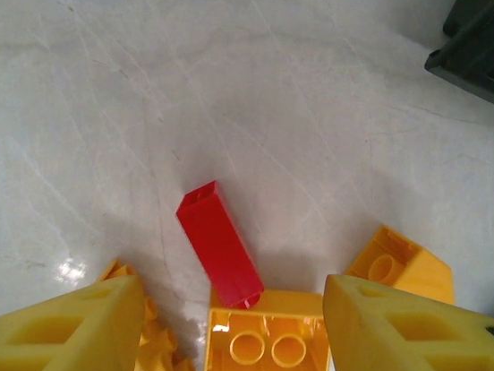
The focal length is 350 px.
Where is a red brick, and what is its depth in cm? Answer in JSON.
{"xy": [217, 245], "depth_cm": 11.9}
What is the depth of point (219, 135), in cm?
14.6
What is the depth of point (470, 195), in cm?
15.2
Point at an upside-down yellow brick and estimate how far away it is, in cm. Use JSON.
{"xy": [268, 335], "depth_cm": 13.3}
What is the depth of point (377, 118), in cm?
14.8
